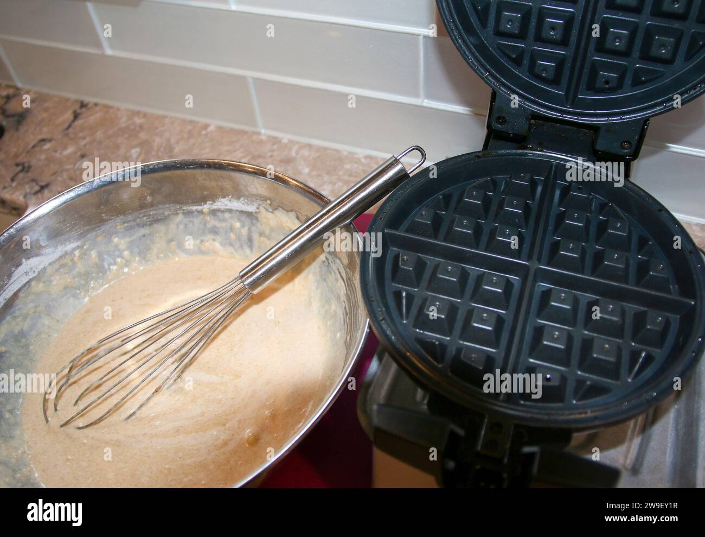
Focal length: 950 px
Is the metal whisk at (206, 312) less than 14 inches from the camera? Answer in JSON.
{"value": false}
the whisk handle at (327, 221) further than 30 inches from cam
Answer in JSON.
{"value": false}
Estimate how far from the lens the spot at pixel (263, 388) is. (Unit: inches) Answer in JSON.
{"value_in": 20.2}
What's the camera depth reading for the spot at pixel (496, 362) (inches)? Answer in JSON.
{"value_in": 17.6}
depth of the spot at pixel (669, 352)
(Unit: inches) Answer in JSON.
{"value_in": 17.4}
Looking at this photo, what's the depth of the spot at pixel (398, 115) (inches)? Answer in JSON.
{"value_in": 23.8}
